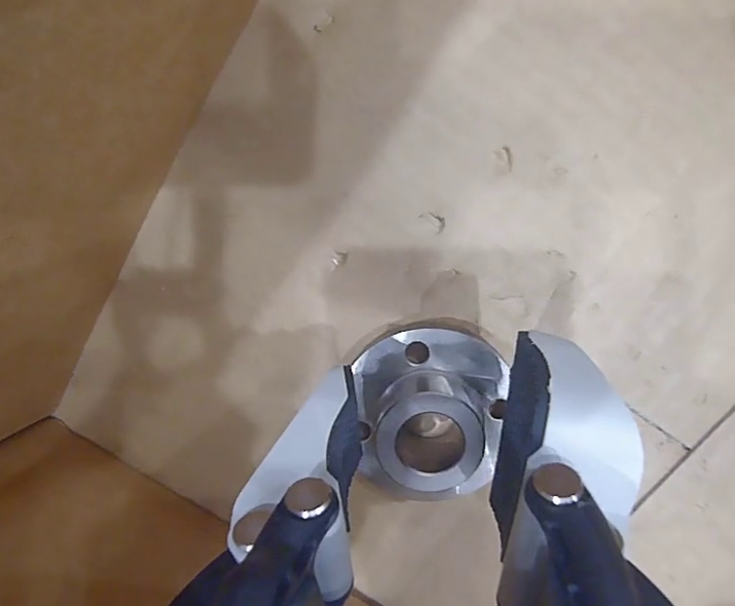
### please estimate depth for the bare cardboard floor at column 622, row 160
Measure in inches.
5.1 in

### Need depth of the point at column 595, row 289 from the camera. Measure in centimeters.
13.7 cm

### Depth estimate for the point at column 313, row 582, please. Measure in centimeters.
7.5 cm

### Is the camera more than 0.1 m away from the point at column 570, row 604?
no

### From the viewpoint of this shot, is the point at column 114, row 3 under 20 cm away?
yes

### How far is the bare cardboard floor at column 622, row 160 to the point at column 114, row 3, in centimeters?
11.7 cm

